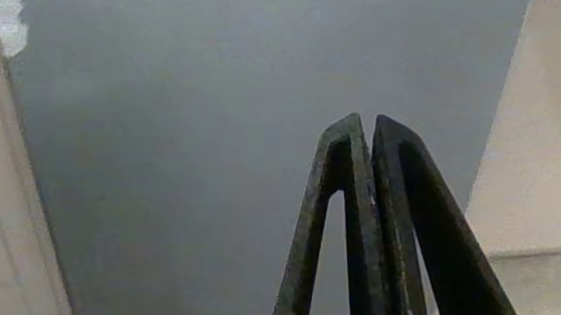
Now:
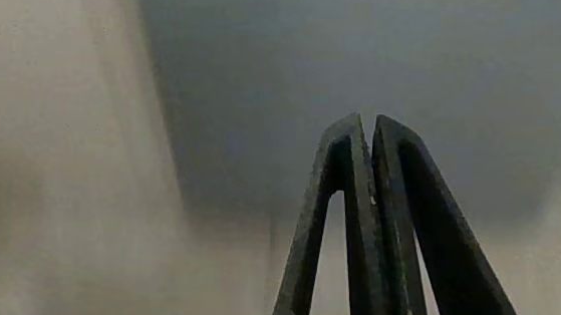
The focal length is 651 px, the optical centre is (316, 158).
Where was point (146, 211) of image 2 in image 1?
out of view
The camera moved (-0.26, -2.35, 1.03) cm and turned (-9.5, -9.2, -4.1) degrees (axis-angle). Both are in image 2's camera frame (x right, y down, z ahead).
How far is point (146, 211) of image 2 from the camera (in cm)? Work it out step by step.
Same point in image 1: out of view, so can't triangulate
Estimated depth ≈ 117.4 cm
